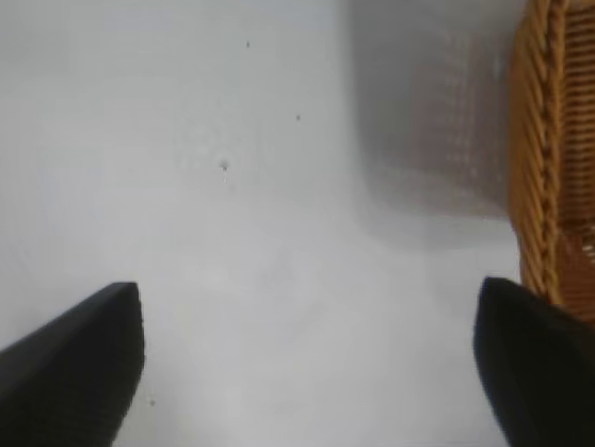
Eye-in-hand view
Prompt: Has the surface at [166, 85] got more than 28 in of space between it and the camera? Write 1 for yes and 0 for no.
Response: 0

Prompt: Range to the surface at [429, 207]? Tell me briefly.
Response: Close to 12.8 in.

Prompt: In this photo, does the surface at [216, 270] lie less than 8 in from the point the shot was taken from? Write 1 for yes and 0 for no.
Response: 0

